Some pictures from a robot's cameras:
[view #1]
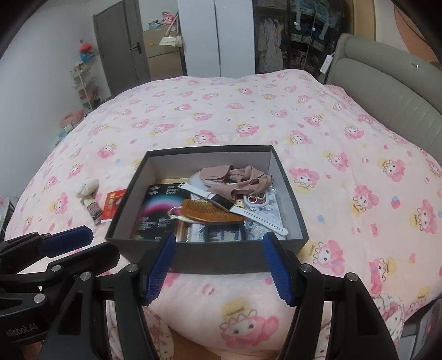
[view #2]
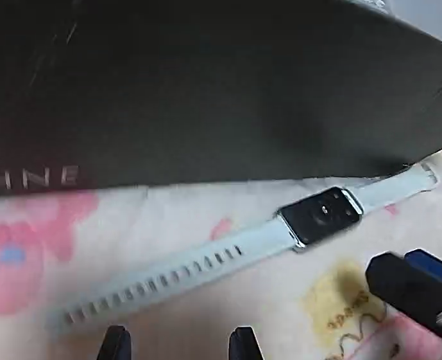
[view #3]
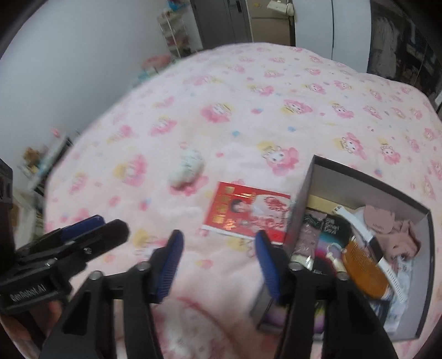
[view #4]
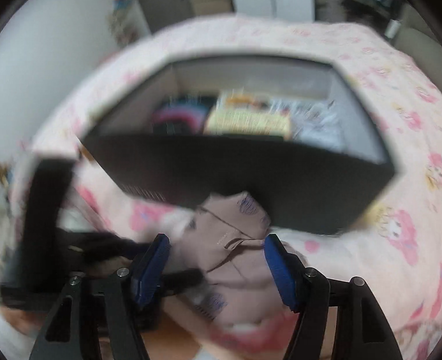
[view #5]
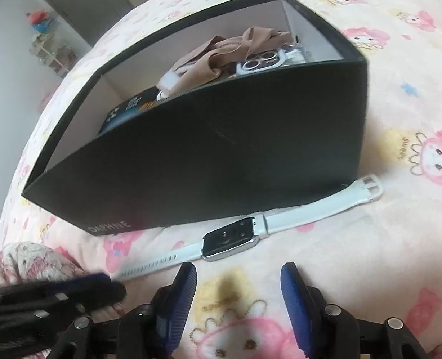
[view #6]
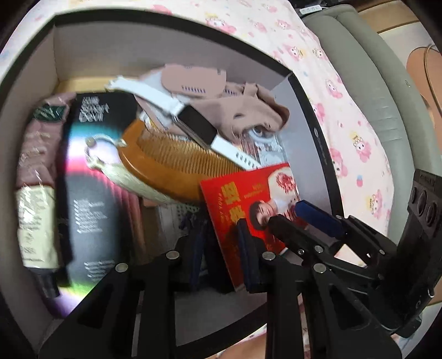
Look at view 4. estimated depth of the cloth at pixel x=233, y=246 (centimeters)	12.2
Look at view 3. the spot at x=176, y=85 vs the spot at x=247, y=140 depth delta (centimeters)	22.0
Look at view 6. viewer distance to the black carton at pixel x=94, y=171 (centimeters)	9.7
